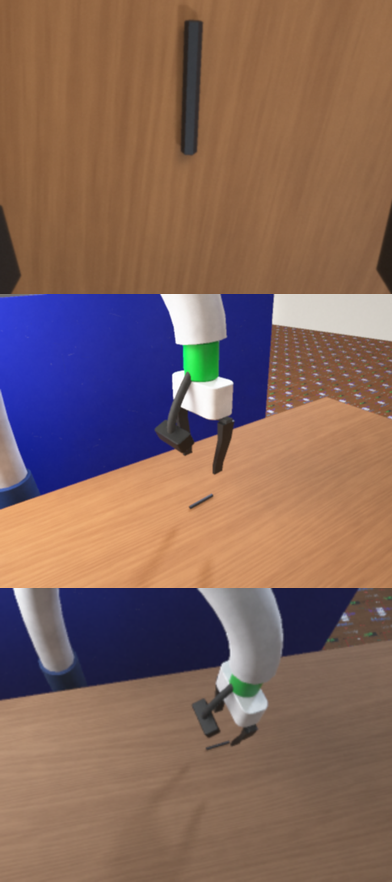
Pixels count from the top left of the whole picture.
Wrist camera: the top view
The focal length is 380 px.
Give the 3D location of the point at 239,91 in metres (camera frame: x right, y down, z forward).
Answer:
(0.019, -0.024, 0.161)

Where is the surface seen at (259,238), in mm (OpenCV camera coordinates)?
(32, 45, 191)

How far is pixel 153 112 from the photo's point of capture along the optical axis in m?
0.164

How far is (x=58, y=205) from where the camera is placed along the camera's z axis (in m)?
0.182

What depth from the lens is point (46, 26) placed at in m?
0.148

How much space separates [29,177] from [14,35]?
0.213 ft

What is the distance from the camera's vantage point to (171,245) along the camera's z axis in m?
0.192

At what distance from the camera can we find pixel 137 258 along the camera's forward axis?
195 millimetres

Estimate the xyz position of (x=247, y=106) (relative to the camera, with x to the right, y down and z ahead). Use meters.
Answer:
(0.022, -0.018, 0.163)

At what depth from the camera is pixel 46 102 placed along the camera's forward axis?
0.161 metres

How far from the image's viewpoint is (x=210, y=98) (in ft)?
0.530

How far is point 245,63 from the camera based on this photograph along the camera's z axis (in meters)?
0.156

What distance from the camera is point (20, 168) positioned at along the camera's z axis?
0.570 ft
